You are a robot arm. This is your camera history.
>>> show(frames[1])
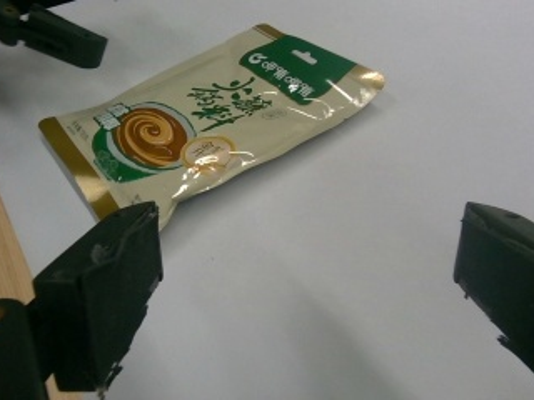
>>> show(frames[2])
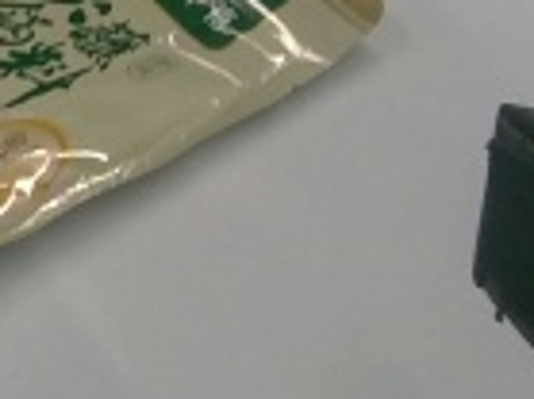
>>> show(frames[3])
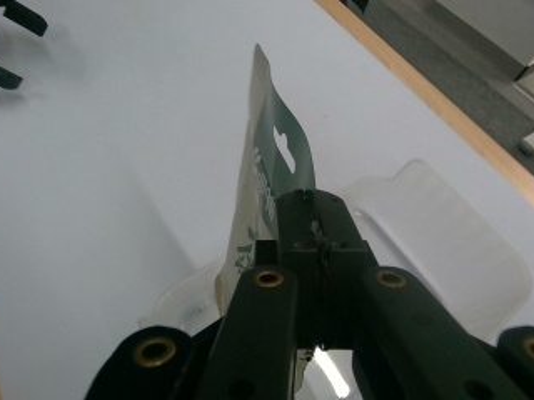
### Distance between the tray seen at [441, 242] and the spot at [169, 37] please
About 40.2 centimeters

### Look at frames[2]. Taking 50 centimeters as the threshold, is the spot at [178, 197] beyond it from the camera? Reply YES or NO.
NO

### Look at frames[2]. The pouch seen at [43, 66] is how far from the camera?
About 24.2 centimeters

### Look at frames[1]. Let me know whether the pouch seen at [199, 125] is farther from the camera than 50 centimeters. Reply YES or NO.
NO

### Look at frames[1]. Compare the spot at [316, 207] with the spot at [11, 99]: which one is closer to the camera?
The spot at [316, 207]

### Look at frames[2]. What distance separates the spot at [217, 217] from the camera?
About 23.6 centimeters

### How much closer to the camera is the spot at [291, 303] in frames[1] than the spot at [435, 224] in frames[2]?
7.7 centimeters

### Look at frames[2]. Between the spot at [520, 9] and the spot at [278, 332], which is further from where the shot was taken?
The spot at [520, 9]

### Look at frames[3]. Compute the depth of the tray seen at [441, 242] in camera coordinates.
About 31.2 centimeters

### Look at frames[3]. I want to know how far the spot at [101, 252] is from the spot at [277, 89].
About 26.9 centimeters

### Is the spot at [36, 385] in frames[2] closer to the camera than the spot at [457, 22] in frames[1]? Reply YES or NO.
YES

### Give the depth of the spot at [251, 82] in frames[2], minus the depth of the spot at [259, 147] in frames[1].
4.6 centimeters

